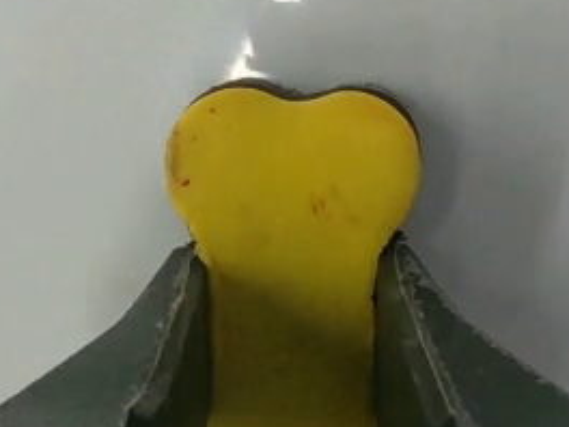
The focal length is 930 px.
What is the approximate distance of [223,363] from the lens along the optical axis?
13.7 centimetres

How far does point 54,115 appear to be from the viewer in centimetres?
15.5

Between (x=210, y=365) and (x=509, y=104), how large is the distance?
63 mm

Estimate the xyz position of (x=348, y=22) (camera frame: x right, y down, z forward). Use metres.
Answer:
(0.010, -0.031, 0.148)

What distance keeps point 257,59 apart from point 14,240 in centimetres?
5.2

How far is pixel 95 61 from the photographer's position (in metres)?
0.153

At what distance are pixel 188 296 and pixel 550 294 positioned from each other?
67mm

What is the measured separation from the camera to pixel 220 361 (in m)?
0.137

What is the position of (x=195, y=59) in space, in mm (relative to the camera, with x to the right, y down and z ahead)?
(-15, -25, 152)

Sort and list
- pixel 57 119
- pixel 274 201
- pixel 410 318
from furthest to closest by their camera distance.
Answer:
pixel 57 119
pixel 274 201
pixel 410 318

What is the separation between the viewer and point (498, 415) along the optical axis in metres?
0.082

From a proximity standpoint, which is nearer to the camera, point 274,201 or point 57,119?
point 274,201

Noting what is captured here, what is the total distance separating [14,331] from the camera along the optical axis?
163 mm

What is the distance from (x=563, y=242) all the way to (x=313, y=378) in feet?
0.157

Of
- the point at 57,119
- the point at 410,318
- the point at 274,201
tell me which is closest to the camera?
the point at 410,318

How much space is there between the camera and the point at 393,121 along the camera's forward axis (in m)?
0.133

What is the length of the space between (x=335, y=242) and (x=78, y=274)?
5.0cm

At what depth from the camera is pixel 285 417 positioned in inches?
5.48

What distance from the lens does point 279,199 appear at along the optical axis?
0.441 ft

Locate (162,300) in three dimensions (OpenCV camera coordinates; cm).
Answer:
(-1.5, 1.1, 11.7)

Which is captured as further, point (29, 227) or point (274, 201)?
point (29, 227)

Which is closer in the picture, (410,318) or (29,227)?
(410,318)
